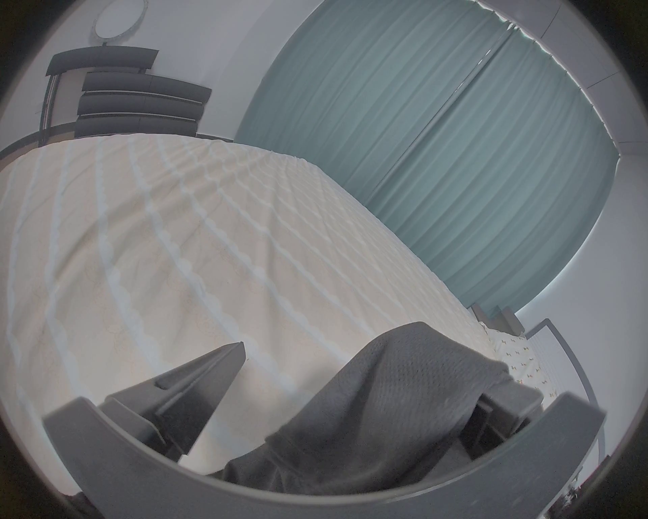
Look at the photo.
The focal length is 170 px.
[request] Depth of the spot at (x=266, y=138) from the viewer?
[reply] I'd say 154.0 cm.
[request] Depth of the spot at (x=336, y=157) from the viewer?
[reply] I'd say 132.7 cm.
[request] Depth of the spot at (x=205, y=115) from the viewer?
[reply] I'd say 123.9 cm.
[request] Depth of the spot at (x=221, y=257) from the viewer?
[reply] I'd say 20.9 cm.
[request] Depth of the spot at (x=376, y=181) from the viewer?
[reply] I'd say 125.8 cm.
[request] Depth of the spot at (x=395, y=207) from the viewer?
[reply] I'd say 125.8 cm.
